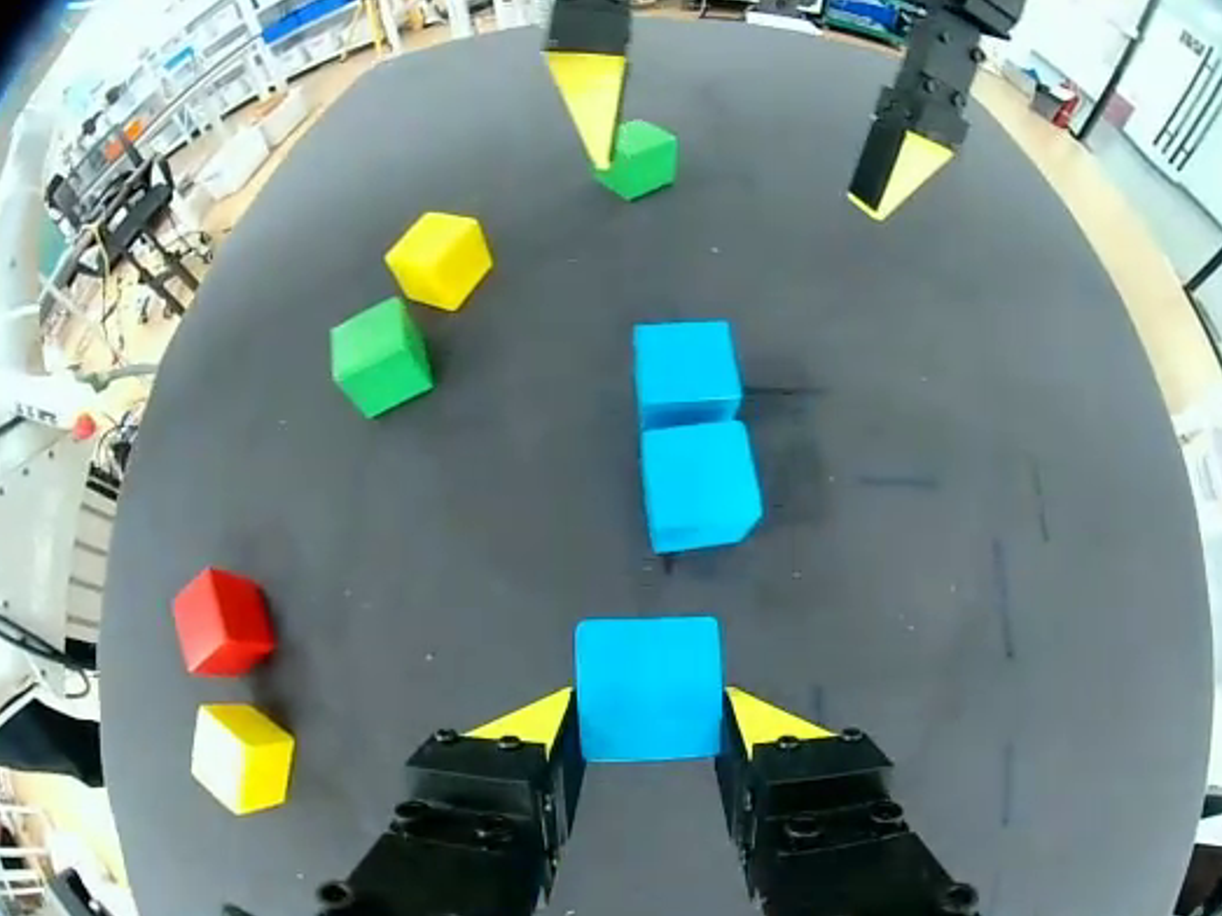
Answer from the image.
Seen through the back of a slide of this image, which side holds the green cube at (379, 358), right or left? right
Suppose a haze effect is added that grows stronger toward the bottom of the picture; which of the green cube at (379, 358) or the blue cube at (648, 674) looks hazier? the blue cube
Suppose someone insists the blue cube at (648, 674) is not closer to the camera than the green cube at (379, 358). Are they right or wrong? wrong
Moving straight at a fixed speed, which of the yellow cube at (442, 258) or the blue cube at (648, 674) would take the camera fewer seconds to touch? the blue cube
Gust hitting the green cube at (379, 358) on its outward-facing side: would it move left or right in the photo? right
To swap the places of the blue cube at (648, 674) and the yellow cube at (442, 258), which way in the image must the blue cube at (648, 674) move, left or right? left
